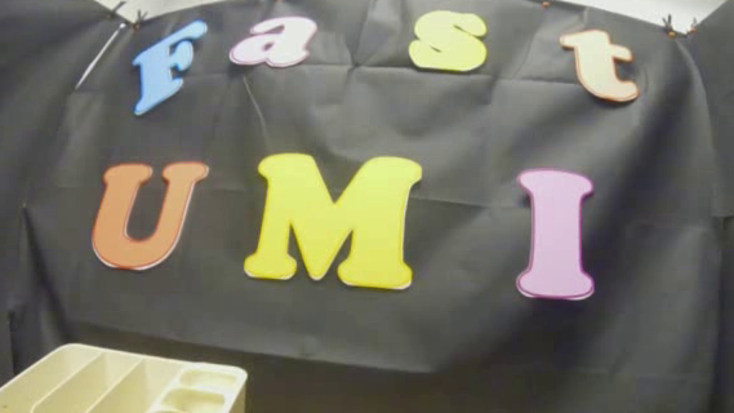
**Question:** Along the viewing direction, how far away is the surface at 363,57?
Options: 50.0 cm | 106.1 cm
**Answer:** 106.1 cm

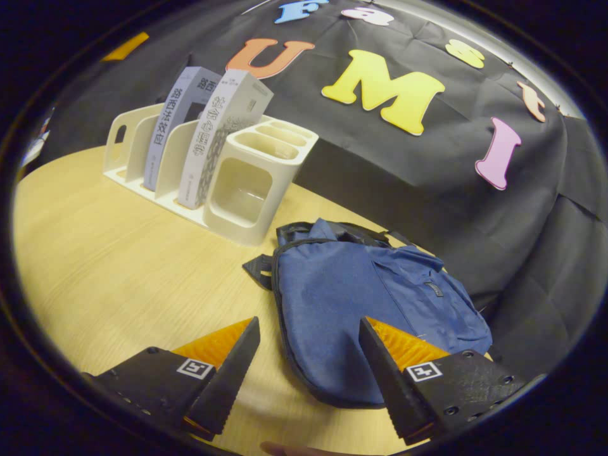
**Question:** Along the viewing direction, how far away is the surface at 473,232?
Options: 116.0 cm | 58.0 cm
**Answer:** 58.0 cm

